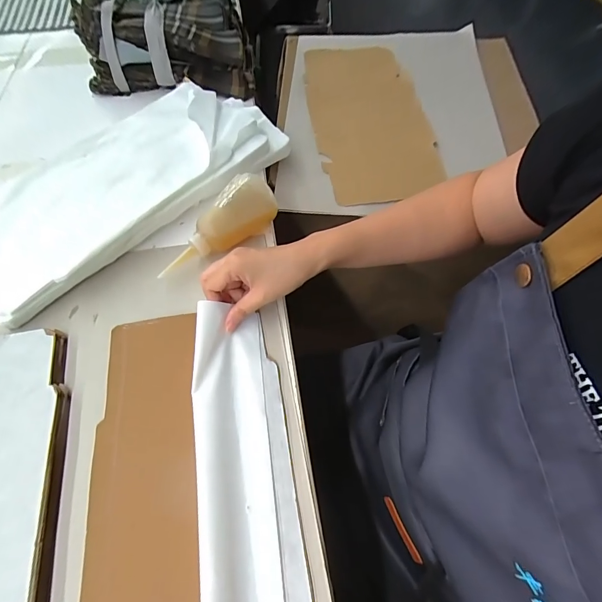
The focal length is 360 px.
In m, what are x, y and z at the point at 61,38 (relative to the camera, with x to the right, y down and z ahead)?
(-0.481, -0.517, 0.720)

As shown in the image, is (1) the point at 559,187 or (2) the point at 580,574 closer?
(2) the point at 580,574

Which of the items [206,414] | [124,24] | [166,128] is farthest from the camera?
[124,24]

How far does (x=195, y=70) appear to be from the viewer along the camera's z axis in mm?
626

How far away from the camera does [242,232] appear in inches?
18.30

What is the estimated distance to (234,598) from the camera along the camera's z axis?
0.275 m

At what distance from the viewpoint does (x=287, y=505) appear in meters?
0.318

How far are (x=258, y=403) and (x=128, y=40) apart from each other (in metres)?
0.602

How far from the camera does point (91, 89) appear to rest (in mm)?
631

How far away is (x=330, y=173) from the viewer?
599mm

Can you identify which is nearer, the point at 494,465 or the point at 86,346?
the point at 494,465

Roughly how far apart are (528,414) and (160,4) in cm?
74.0

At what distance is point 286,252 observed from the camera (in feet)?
1.253

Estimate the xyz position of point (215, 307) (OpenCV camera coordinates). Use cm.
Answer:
(-9.7, 0.9, 39.4)

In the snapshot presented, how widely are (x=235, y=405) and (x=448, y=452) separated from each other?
19.8cm

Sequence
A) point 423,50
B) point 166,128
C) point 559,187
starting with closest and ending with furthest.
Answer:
point 559,187 < point 166,128 < point 423,50

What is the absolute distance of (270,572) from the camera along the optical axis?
29.2 cm

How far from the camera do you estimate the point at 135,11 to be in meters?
0.586

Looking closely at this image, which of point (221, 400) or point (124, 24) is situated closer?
point (221, 400)

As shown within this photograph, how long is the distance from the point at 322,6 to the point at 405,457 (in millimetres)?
1672

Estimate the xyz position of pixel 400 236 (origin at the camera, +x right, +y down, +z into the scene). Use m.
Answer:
(0.107, -0.069, 0.421)

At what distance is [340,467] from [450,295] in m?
0.452

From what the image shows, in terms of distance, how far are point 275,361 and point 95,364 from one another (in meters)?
0.204
